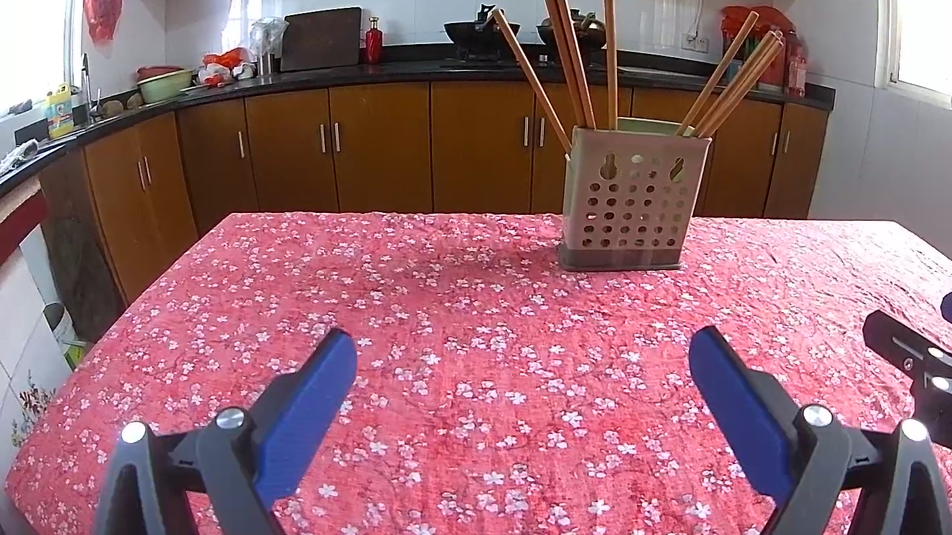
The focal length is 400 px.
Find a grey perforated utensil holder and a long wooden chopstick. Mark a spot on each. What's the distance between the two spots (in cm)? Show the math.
Grey perforated utensil holder: at (633, 182), depth ≈ 36.5 cm
Long wooden chopstick: at (772, 45), depth ≈ 28.7 cm
Offset in the image plane ≈ 17.1 cm
Depth offset = 36.5 - 28.7 = 7.8 cm
Distance = √(offset in the image plane² + depth offset²) = √(17.1² + 7.8²) = 18.8 cm
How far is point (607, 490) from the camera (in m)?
0.182
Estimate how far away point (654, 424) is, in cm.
22.5
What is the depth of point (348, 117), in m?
1.345
